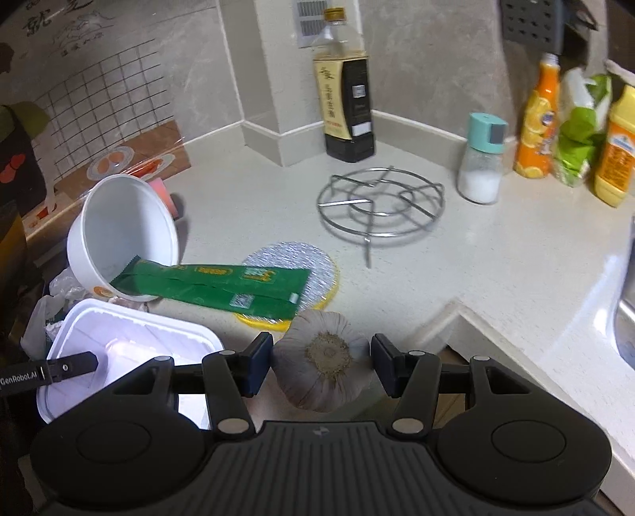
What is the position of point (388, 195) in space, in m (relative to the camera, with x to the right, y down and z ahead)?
(0.091, -0.101, 0.387)

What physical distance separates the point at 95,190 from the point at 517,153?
1.920ft

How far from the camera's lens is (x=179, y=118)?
509 millimetres

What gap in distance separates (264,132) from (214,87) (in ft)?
0.574

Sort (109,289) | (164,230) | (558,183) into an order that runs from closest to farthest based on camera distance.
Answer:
(109,289), (164,230), (558,183)

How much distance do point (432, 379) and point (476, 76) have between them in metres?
0.419

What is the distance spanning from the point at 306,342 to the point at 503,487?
0.104 metres

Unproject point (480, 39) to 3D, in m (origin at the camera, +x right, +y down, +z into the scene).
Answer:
(0.212, -0.307, 0.261)

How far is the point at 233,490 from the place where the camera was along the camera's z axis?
0.122 ft

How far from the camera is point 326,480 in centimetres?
4.1

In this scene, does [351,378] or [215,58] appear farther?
[215,58]

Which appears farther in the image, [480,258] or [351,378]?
[480,258]

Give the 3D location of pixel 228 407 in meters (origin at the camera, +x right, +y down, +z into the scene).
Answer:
(-0.022, 0.033, 0.063)

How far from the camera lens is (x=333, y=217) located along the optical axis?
364mm

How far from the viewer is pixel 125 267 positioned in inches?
11.94

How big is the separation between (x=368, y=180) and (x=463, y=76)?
0.723ft

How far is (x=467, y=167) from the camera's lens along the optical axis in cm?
34.0

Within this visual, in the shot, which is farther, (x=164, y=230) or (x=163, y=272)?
(x=164, y=230)

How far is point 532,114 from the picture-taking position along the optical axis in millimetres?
324

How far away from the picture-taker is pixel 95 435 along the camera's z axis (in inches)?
1.62

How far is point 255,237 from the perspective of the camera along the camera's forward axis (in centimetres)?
35.5

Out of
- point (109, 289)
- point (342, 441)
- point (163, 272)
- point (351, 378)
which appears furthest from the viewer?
point (163, 272)

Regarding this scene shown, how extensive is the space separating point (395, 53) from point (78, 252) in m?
0.529
